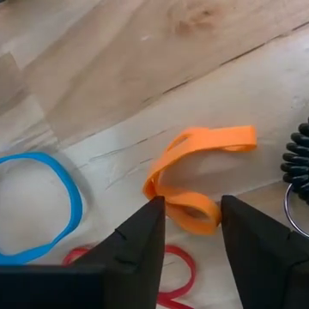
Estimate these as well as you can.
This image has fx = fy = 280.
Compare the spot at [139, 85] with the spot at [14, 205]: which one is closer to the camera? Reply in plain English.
The nearer one is the spot at [139, 85].
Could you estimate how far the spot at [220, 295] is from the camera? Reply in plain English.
118 millimetres, roughly.
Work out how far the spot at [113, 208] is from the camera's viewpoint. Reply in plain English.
Somewhere near 118 millimetres.
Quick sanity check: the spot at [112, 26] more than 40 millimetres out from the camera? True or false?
true
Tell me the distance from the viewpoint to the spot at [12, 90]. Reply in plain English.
113 millimetres.
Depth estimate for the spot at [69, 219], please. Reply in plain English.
Around 126 millimetres.
